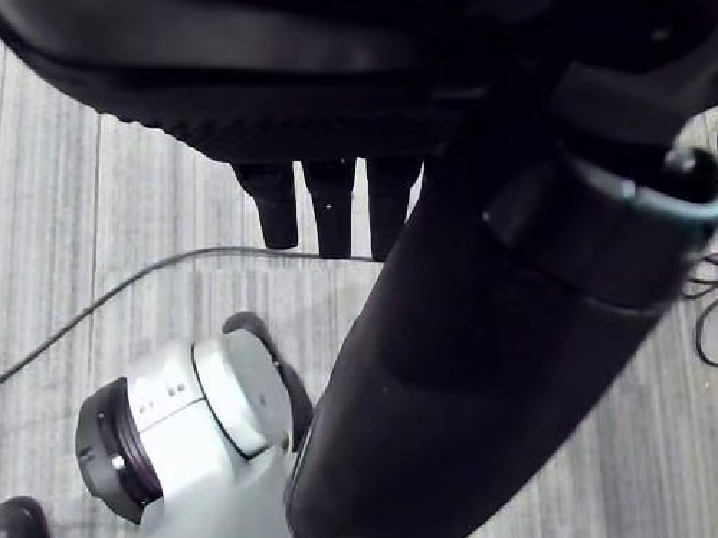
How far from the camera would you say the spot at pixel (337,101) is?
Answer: 0.062m
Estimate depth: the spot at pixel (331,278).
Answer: 0.617m
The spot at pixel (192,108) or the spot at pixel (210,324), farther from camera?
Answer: the spot at pixel (210,324)
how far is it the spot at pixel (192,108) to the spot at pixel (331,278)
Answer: 0.556m
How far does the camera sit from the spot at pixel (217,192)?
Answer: 0.604m
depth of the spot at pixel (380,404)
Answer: 0.076m
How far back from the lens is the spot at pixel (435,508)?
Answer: 0.083m
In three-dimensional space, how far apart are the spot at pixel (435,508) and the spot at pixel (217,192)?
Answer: 0.582m
